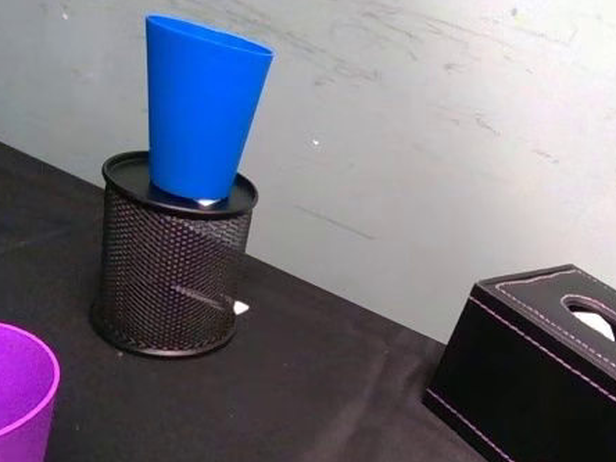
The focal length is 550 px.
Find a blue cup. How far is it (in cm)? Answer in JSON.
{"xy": [207, 72], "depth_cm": 25.7}
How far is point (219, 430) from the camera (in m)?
0.289
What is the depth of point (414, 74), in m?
0.622
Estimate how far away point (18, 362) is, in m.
0.189
